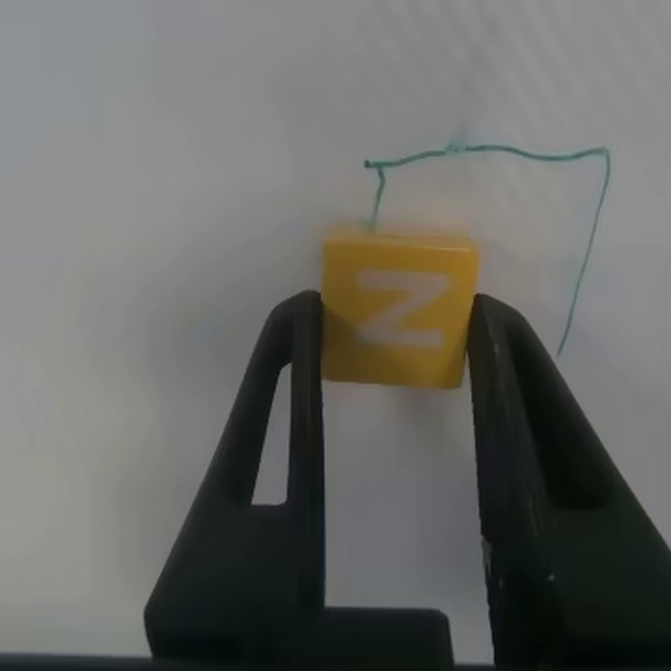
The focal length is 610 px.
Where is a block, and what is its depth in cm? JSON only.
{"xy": [397, 278], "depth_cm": 12.2}
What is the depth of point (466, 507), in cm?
16.8
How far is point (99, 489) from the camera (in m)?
0.171
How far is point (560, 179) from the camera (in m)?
0.128
